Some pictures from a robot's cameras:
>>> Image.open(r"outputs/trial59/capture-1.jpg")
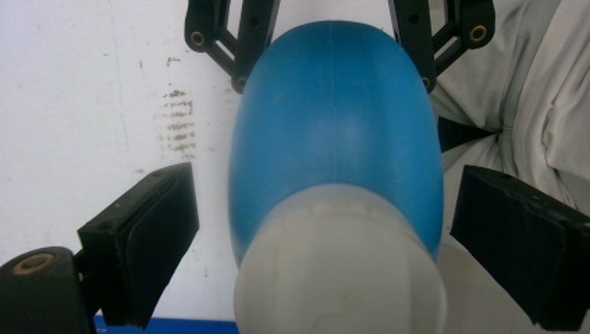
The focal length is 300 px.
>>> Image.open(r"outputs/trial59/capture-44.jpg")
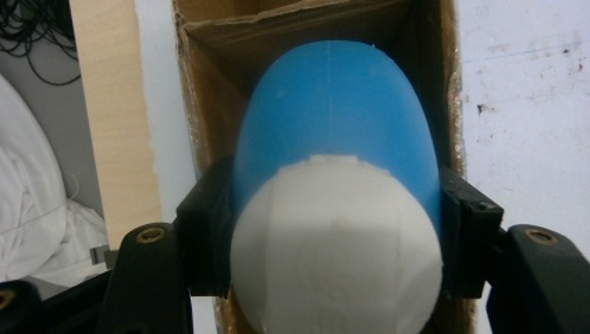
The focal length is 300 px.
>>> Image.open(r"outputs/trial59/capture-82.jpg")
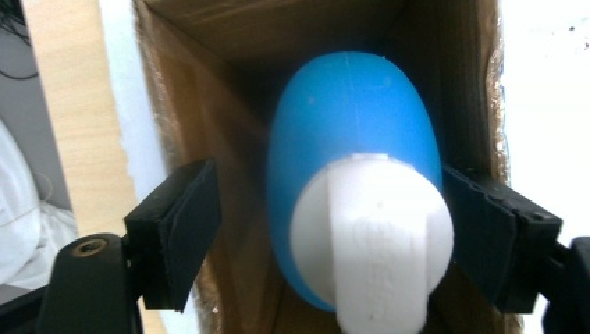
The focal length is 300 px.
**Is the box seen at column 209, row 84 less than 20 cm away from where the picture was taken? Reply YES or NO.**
YES

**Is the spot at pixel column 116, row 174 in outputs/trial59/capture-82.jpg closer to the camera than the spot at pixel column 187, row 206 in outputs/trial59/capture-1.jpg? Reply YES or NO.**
NO

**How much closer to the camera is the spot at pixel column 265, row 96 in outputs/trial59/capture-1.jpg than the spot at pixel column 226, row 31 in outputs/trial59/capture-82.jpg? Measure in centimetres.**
5.1 cm

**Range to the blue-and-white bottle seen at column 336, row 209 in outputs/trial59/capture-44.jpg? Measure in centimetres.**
6.2 cm

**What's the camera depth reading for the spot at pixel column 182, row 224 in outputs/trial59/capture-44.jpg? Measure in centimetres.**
7.5 cm

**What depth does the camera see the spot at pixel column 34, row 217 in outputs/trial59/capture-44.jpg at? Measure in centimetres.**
106.4 cm

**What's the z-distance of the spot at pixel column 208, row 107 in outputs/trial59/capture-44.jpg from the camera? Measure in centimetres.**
12.9 cm

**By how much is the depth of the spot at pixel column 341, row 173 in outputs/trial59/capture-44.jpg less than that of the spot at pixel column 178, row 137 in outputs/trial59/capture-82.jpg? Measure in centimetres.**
2.0 cm

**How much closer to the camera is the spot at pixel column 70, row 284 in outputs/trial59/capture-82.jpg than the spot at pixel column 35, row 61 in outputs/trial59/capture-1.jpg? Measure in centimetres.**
26.5 cm

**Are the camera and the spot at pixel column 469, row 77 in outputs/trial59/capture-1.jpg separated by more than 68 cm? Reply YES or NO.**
NO

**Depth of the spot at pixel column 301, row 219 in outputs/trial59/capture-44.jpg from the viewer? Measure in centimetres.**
6.1 cm

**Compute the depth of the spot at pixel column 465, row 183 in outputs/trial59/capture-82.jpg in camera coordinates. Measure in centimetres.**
7.6 cm

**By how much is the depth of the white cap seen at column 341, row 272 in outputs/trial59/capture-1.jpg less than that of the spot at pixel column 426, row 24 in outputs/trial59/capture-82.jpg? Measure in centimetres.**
7.1 cm

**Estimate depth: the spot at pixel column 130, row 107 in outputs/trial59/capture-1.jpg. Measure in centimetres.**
32.0 cm

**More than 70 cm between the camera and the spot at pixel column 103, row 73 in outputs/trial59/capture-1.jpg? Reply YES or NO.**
NO

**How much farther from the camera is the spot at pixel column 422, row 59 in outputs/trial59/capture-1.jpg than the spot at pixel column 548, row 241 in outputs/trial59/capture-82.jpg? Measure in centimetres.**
2.9 cm

